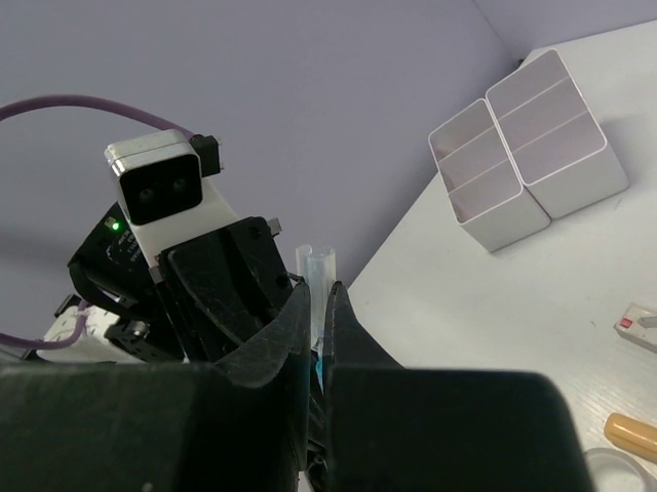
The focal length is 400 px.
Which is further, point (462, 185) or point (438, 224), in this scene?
point (438, 224)

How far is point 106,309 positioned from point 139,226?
0.344 feet

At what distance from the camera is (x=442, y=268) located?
61.7 centimetres

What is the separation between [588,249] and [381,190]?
427mm

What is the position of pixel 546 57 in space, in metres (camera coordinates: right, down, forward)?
(0.262, -0.233, 0.500)

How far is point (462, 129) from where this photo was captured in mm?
581

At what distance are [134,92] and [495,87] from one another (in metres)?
0.539

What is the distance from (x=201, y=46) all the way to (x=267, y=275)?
574 mm

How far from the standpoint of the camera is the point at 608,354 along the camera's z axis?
37.1cm

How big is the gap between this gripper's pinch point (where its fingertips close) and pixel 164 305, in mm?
119

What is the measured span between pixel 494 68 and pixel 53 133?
2.683 ft

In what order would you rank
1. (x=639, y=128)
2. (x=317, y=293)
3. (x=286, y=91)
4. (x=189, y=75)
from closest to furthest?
(x=317, y=293), (x=639, y=128), (x=189, y=75), (x=286, y=91)

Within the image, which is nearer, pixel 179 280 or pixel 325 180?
pixel 179 280

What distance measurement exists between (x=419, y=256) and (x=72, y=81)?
601mm

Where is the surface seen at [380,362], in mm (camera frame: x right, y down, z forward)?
(8, 23, 77)

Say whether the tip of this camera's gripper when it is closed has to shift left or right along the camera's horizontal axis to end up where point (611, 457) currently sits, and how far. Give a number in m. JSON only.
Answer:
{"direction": "right", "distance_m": 0.226}

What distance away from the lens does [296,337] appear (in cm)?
9.4

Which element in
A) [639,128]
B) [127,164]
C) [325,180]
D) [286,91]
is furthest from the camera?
[325,180]

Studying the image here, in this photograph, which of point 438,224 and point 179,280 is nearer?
point 179,280

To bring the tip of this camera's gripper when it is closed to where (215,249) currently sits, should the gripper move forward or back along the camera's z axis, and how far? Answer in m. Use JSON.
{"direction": "forward", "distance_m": 0.067}

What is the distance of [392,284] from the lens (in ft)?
2.262

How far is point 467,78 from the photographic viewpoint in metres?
0.822

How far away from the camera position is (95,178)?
2.073 ft

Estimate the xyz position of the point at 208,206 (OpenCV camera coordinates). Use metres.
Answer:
(-0.074, -0.021, 0.231)

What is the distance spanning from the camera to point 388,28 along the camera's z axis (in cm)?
74.5

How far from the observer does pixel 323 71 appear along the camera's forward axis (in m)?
0.723

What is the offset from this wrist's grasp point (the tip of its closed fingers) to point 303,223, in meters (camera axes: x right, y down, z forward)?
(-0.060, -0.056, 0.625)
